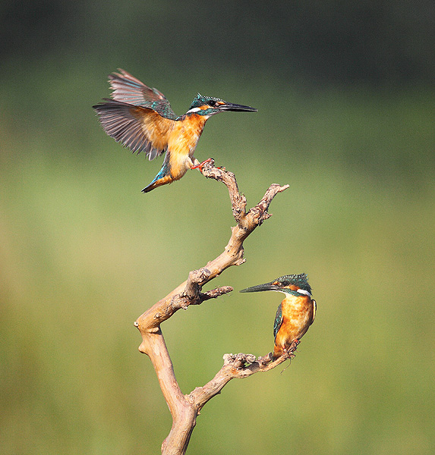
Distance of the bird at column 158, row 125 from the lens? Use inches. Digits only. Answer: 27.3
